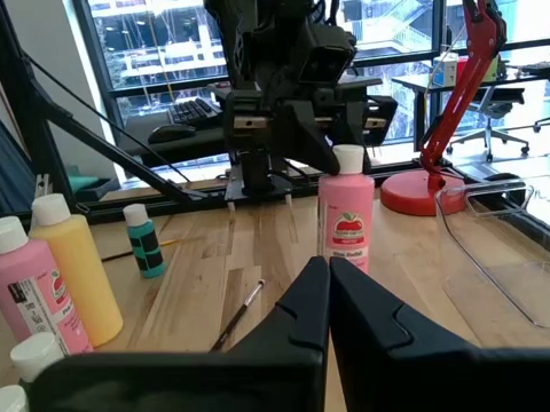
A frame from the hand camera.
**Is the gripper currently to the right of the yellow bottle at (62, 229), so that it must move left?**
Yes.

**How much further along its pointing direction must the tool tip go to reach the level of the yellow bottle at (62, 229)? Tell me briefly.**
22.0 centimeters from the fingertips.

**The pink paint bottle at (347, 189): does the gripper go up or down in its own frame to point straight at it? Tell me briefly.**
Go down.

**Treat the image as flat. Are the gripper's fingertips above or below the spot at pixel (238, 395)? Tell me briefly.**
In the image, the gripper's fingertips are above the spot at pixel (238, 395).

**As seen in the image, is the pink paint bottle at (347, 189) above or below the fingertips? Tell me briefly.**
In the image, the pink paint bottle at (347, 189) is above the fingertips.

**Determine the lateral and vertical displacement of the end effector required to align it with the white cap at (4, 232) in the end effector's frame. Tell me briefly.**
Move 24.6 centimeters left and 6.8 centimeters down.

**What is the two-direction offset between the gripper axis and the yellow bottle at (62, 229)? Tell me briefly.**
You'd move 23.1 centimeters left and 8.6 centimeters down.

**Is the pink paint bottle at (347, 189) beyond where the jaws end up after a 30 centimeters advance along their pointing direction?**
No.

